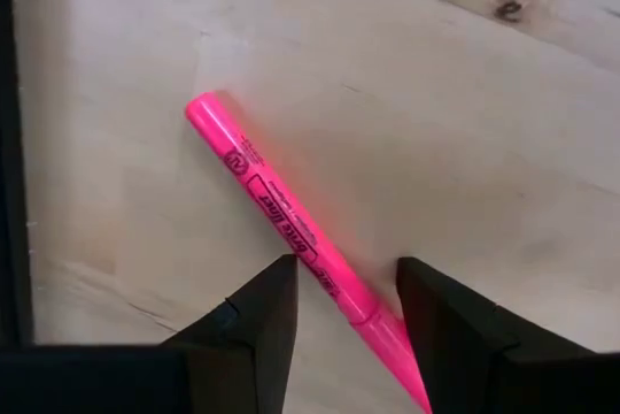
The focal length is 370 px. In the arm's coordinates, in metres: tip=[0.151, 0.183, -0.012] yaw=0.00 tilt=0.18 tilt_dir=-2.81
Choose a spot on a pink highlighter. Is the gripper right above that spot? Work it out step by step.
Pink highlighter: at (377, 323)
Spot straight below the gripper: (356, 275)
Offset right in the picture ≈ 0.007 m
Offset up in the picture ≈ -0.008 m
Picture right, in the arm's axes = (cos(yaw), sin(yaw)) = (cos(0.00), sin(0.00)) = (1.000, 0.000)
Picture up, in the arm's axes = (-sin(yaw), cos(yaw)) = (0.000, 1.000)
Move = offset right × picture right + offset up × picture up = 0.007 × (1.000, 0.000) + (-0.008) × (0.000, 1.000) = (0.007, -0.008) m
Goal = tip + move = (0.151, 0.183) + (0.007, -0.008) = (0.158, 0.175) m
Length of the move = √(0.007² + (-0.008)²) = 0.011 m
Lined up (within 0.02 m)? 0.011 < 0.02, so yes
